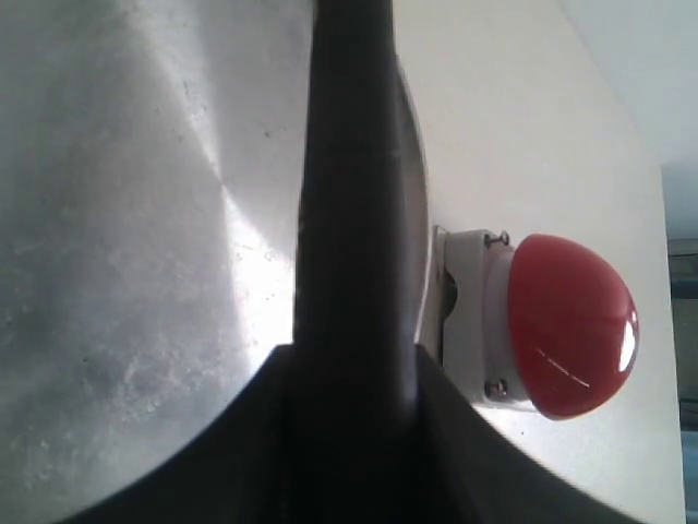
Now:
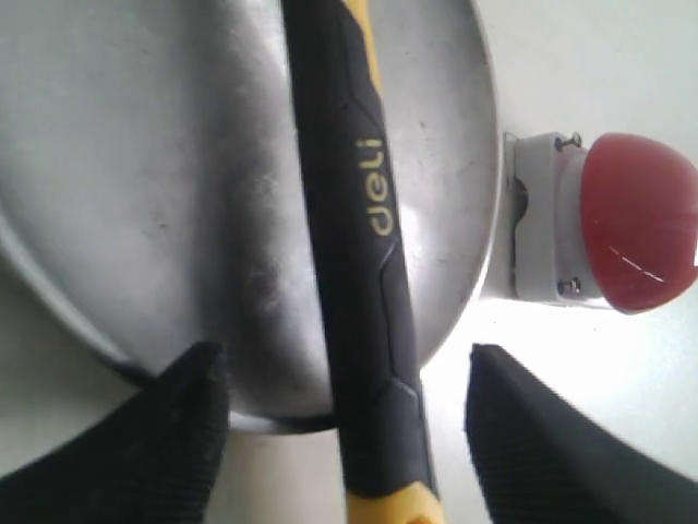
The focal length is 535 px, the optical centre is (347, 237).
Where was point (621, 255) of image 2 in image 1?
[547, 358]
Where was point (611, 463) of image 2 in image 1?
on the gripper
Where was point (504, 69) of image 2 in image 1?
[436, 164]
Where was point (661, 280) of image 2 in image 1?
[587, 385]
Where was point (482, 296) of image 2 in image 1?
hidden
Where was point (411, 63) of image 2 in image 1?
hidden
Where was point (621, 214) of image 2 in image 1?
[547, 316]
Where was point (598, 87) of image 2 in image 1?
[525, 189]
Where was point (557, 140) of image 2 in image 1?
[486, 237]
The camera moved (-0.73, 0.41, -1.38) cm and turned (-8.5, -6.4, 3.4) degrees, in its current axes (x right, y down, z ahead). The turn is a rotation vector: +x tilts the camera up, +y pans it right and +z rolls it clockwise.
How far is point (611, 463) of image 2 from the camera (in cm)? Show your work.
Same point in image 1: it moves with the camera, so can't triangulate
Depth ≈ 7.3 cm
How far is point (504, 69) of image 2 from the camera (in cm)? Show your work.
Same point in image 1: (436, 164)
Lens distortion: small
With the camera's turn undone = (436, 164) rotated by (8.5, 6.4, -3.4) degrees = (496, 70)
Disparity in x = 496 - 504 = -8 px, too small to triangulate
Depth ≈ 28.1 cm
